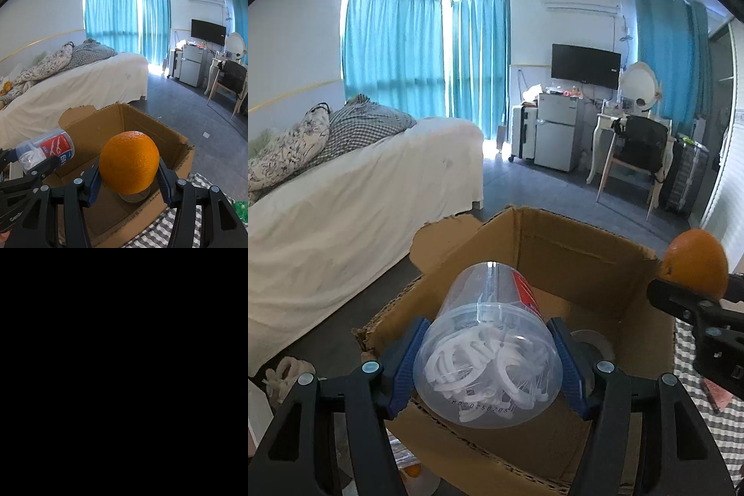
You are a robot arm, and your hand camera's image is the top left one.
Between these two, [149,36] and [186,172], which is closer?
[186,172]

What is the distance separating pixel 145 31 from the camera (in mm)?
2449

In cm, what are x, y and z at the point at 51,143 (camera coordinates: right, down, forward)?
(-10.0, 2.5, 13.9)

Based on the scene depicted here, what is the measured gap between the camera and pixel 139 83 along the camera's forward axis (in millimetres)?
1295

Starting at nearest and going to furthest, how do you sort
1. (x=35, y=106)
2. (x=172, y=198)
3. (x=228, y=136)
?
(x=172, y=198), (x=35, y=106), (x=228, y=136)

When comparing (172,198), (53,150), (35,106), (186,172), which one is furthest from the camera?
(35,106)

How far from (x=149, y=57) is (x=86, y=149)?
3.292 meters

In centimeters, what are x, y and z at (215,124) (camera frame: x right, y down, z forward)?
(109.9, -1.1, 111.2)

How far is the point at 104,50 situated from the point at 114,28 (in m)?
1.675

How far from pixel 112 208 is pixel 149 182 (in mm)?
218

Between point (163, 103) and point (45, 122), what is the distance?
1.353 metres

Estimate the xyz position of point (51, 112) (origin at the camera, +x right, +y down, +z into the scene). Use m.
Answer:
(-0.567, -0.090, 0.792)

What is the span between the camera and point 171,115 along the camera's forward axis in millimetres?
1279

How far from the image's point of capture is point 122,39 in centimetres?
243.9

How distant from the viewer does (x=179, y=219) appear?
3.9 cm

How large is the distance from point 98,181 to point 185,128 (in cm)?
120.3

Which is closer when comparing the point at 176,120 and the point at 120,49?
the point at 176,120

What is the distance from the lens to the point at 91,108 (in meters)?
0.305

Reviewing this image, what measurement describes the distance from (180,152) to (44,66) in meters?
1.202

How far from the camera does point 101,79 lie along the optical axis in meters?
0.980

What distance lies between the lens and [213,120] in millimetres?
1166

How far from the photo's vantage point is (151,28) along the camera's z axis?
229.8cm

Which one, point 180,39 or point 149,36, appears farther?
point 149,36
